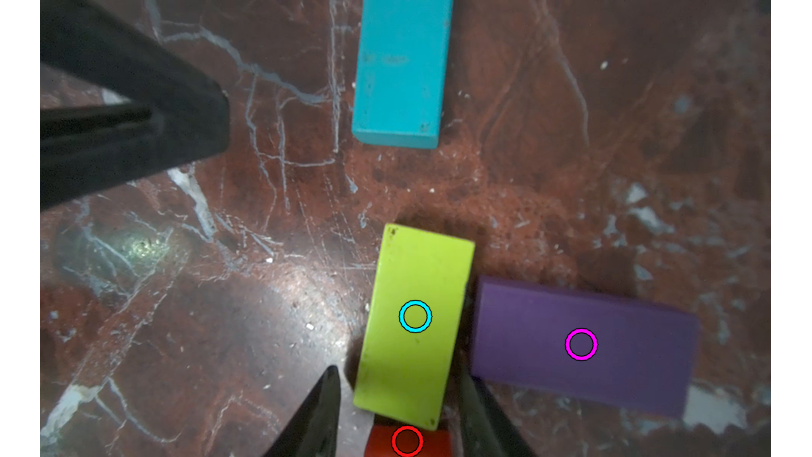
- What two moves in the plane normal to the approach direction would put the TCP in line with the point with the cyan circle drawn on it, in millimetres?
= 6 to the right, 27 up
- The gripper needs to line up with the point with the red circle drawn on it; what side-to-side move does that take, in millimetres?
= 4 to the right
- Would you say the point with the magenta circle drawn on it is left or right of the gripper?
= right
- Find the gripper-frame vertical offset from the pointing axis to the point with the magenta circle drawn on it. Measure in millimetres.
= 24 up
